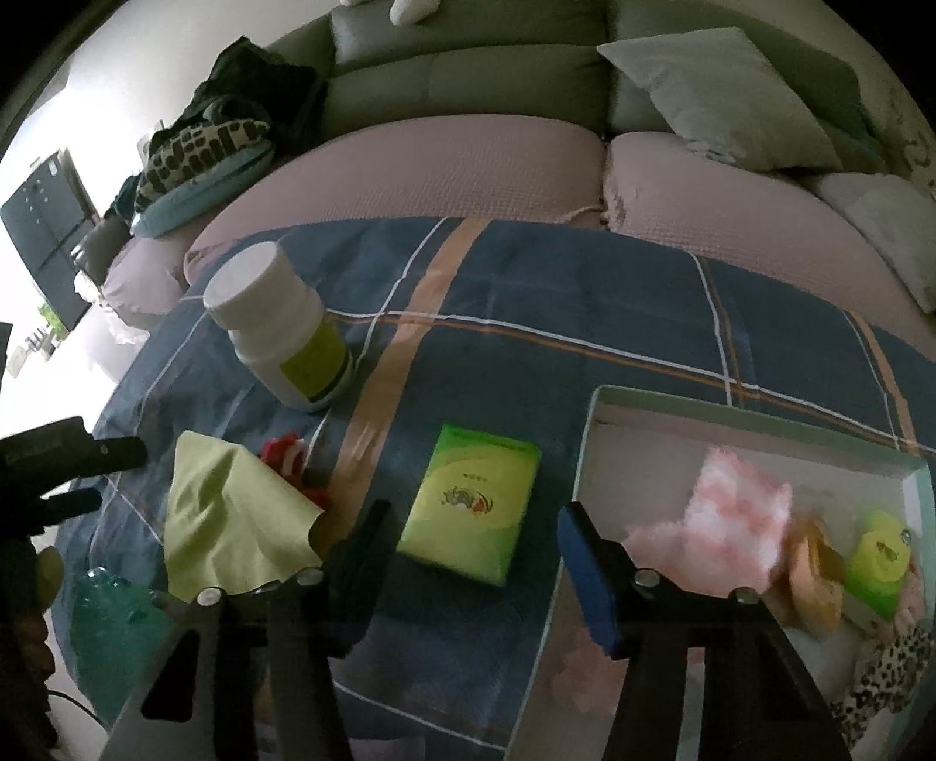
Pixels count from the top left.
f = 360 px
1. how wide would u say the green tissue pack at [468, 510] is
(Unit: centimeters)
4.7 cm
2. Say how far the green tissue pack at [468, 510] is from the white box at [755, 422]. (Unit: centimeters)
15.6 cm
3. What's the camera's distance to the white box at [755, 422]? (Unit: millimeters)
149 mm
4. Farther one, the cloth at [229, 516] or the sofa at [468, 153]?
the sofa
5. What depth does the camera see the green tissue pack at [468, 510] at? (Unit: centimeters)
14.6 cm
